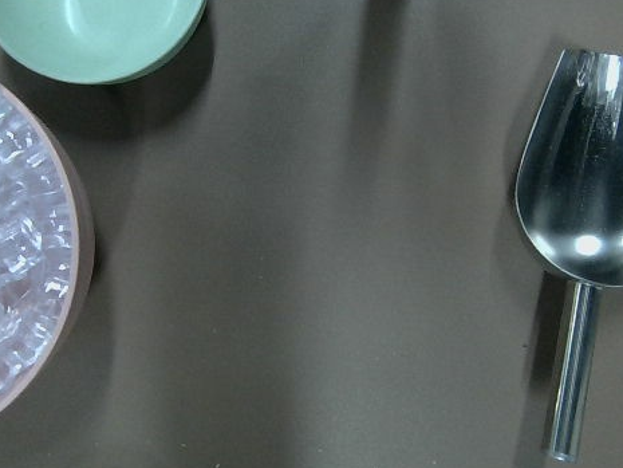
Looking at this photo, would you say the point at (30, 115) is nearer to the camera than the point at (178, 339)? Write 1 for yes and 0 for no.
=> 1
Guess how far the point at (117, 411) is from the lens. Use millimeters. Leave out the unit.
=> 396
What's the depth of the point at (608, 347) in this frame, in millimeters? Leave out the unit.
=> 383
How far into the scene is the point at (501, 432), counting from the camera, in millimeters? Leave out the unit.
=> 386
What distance separates the point at (30, 115) from the point at (117, 169), in millimeters? Leave out the unit.
=> 98
